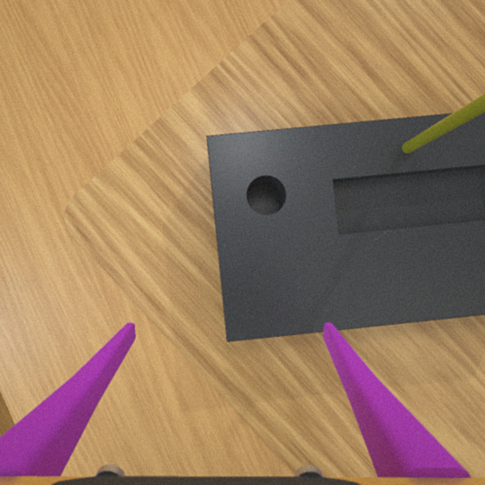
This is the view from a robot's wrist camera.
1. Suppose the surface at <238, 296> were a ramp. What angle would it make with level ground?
0°
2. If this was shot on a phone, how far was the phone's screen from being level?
1°
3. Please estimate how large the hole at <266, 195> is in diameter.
1.9 cm
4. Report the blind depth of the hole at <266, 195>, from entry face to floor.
2.4 cm
